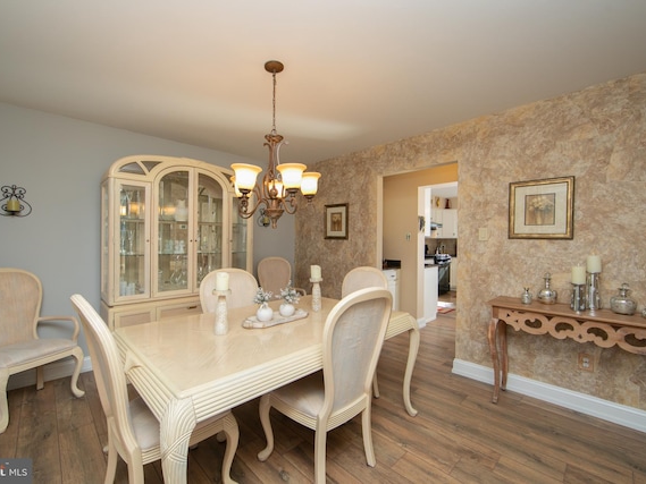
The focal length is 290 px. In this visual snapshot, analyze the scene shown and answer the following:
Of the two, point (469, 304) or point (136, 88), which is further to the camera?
point (469, 304)

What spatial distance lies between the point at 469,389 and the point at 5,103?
4.54 m

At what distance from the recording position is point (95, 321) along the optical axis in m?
1.03

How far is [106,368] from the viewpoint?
3.57 ft

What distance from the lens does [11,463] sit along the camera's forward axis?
158cm

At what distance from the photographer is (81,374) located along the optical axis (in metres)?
2.67

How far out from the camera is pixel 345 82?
2033 millimetres

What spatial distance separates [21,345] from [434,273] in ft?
15.7

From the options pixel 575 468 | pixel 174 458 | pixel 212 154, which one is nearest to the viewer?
pixel 174 458

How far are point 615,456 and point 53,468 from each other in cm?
320

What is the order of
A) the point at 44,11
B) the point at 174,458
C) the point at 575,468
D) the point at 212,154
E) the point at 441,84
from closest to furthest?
the point at 174,458, the point at 44,11, the point at 575,468, the point at 441,84, the point at 212,154

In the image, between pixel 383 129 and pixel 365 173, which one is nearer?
pixel 383 129

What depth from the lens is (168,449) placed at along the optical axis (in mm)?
957

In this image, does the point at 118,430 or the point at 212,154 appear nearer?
the point at 118,430

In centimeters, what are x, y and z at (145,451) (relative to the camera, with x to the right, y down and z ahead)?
(-72, 85, 117)

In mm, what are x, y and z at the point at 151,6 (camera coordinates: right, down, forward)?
(-809, -1114, 1357)

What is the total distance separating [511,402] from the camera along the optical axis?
7.62 feet

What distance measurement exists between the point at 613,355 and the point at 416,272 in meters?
2.21

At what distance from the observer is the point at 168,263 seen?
2.89m

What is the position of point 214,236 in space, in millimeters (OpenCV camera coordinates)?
(-1205, -63, 3191)

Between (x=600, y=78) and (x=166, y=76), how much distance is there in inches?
117

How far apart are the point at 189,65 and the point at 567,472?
324cm

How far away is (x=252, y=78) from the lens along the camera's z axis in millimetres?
1984
